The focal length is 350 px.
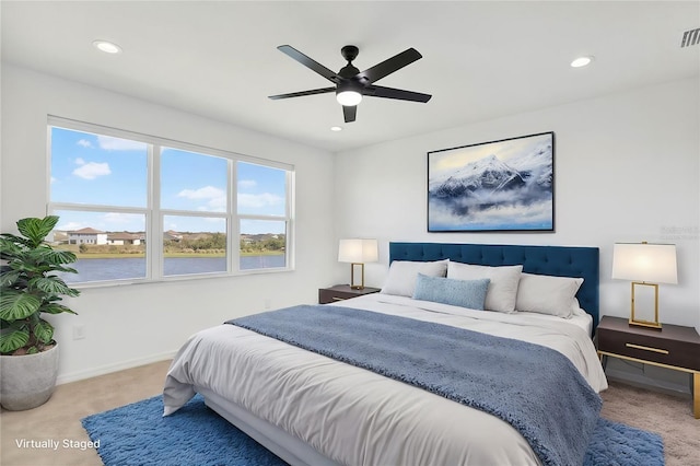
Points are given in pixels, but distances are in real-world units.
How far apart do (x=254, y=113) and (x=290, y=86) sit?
2.73 feet

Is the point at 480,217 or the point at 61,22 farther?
the point at 480,217

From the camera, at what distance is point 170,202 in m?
3.69

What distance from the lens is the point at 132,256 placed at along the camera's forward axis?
3447mm

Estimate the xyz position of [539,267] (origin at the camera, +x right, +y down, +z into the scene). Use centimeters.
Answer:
(184, 33, 343)

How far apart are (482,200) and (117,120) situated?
12.1 feet

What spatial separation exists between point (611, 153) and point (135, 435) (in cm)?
427

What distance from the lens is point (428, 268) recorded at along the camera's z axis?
3.71 m

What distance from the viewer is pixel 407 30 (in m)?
2.19

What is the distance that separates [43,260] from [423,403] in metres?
2.79

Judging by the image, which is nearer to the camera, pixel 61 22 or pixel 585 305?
pixel 61 22

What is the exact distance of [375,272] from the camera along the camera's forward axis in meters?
4.84

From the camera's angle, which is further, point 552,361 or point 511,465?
point 552,361

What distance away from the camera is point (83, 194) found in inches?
125

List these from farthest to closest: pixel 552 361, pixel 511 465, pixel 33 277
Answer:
pixel 33 277, pixel 552 361, pixel 511 465

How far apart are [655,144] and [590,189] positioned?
0.57 meters

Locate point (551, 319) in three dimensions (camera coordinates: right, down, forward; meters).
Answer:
(1.55, 0.67, 2.72)

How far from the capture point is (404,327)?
2467 millimetres

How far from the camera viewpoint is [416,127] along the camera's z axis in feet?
13.5

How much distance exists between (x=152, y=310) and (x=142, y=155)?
1533 mm

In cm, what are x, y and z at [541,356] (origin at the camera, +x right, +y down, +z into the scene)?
(103, 66, 189)

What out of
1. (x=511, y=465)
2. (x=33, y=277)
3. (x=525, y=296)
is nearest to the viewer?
(x=511, y=465)

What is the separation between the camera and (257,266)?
4492 millimetres
